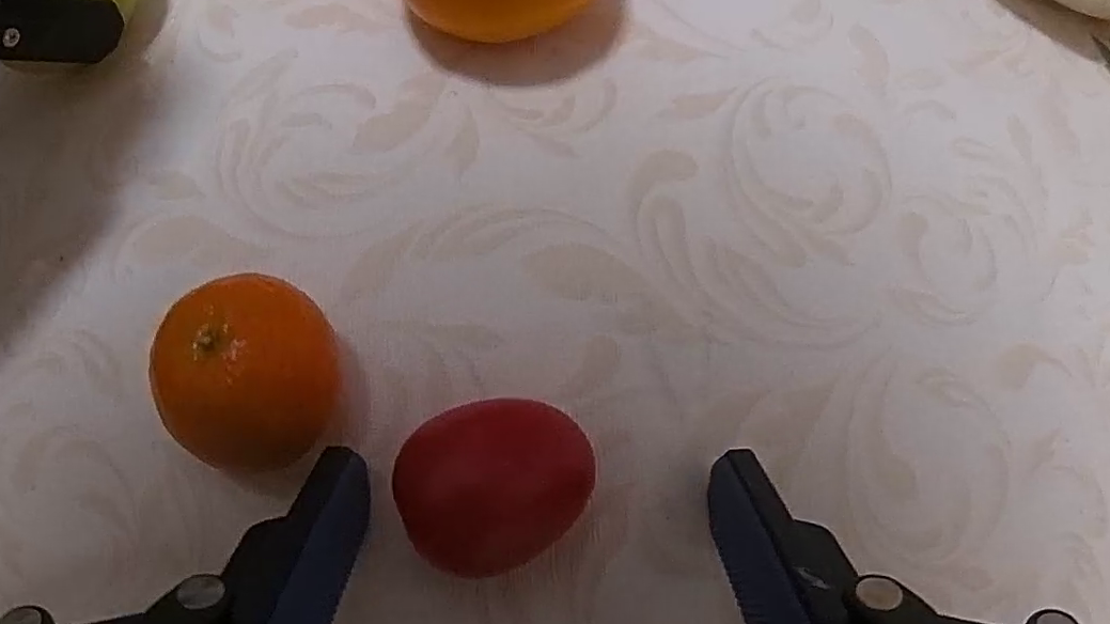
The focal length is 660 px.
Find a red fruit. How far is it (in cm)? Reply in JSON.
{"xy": [488, 481], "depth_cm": 10.0}
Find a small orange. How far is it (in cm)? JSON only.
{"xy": [245, 356], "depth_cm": 10.1}
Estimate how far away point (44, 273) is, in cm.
13.7
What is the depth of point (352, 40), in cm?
16.2
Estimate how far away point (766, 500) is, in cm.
9.4
